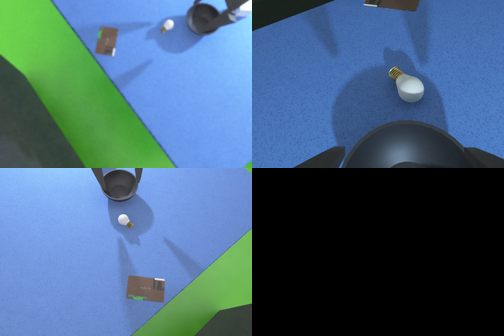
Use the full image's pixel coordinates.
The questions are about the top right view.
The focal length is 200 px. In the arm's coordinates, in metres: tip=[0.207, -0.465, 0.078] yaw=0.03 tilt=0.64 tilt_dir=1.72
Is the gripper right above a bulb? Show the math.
Bulb: pixel (407, 85)
Where the gripper would land if it went straight down: (405, 166)
Offset right in the picture: about 0.005 m
Offset up in the picture: about 0.068 m
Picture right, in the arm's axes = (cos(yaw), sin(yaw)) = (cos(0.03), sin(0.03)) = (1.000, 0.030)
Picture up, in the arm's axes = (-sin(yaw), cos(yaw)) = (-0.030, 1.000)
Move = offset right * picture right + offset up * picture up = 0.005 * (1.000, 0.030) + 0.068 * (-0.030, 1.000) = (0.003, 0.068) m
New position = tip + move = (0.207, -0.465) + (0.003, 0.068) = (0.210, -0.397) m
Length of the move = sqrt(0.003^2 + 0.068^2) = 0.068 m
Lined up (within 0.02 m)? 0.068 >= 0.02, so no
